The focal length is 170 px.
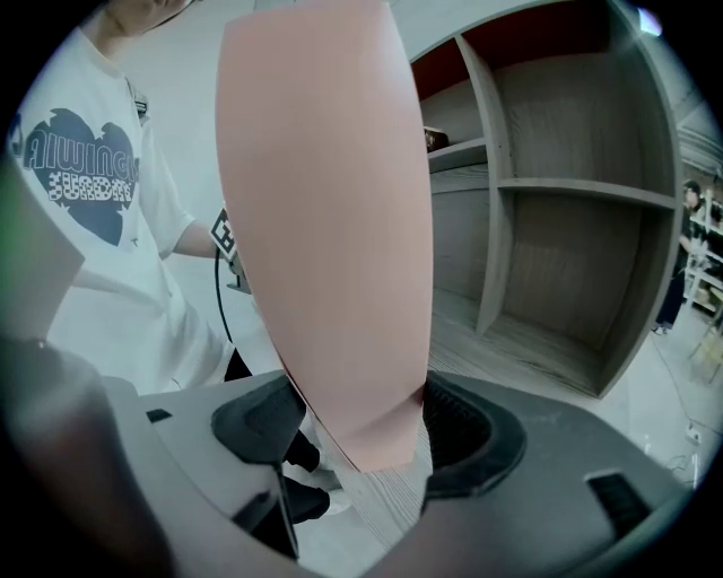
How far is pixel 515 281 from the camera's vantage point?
0.30 metres

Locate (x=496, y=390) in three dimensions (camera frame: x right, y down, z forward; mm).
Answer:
(53, 40, 51)

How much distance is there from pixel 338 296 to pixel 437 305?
1.419 feet

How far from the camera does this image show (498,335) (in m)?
0.28

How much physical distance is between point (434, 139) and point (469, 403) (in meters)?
0.42

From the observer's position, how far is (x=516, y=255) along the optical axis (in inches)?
11.28

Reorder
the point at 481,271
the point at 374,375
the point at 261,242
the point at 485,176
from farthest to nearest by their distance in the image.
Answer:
the point at 481,271, the point at 485,176, the point at 374,375, the point at 261,242

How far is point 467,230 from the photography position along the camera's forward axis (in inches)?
14.72

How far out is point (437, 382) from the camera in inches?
2.75

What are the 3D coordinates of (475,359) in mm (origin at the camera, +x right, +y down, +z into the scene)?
(193, 123, 247)

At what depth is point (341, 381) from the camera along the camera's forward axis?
6.3cm

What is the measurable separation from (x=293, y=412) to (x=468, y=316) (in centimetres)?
40.2

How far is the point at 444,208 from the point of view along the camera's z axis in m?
0.41

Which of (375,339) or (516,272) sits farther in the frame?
(516,272)

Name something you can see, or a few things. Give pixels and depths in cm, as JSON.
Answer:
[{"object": "box", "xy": [329, 226], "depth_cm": 4.8}]

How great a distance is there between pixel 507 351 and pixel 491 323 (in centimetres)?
8.5

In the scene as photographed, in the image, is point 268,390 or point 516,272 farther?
point 516,272

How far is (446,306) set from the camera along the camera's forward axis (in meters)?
0.42
